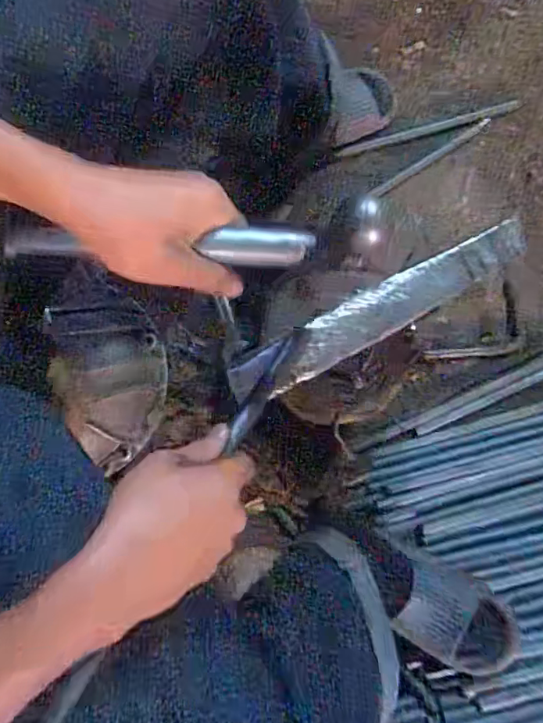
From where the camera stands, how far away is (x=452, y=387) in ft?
2.63

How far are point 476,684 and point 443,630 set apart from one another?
0.261 ft

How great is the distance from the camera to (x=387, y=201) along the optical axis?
0.82m

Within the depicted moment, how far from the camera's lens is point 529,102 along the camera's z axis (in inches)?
31.93

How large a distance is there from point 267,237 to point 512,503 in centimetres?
64.1

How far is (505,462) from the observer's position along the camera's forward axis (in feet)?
2.60

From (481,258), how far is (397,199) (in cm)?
41.3

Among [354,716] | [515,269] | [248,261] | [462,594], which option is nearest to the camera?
[248,261]

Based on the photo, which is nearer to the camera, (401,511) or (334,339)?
(334,339)

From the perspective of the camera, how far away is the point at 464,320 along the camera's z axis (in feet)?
2.64

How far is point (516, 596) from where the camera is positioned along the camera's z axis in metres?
0.74

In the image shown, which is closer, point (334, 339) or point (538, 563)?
point (334, 339)

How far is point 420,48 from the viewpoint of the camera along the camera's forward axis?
817 millimetres

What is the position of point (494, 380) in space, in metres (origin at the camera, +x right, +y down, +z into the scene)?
(0.340, 0.023, 0.800)

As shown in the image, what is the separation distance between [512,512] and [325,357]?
0.49 m

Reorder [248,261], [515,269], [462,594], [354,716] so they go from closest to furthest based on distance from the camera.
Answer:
[248,261]
[354,716]
[462,594]
[515,269]

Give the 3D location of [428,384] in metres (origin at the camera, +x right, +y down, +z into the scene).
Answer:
(0.241, 0.030, 0.802)

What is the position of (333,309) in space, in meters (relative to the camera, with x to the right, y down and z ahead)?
(0.055, -0.049, 0.452)

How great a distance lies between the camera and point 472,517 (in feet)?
2.55

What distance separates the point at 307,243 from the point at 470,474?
23.31 inches

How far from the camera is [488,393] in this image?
80.1 centimetres

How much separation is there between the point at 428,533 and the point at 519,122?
26.36 inches

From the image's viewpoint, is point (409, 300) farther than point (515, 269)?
No
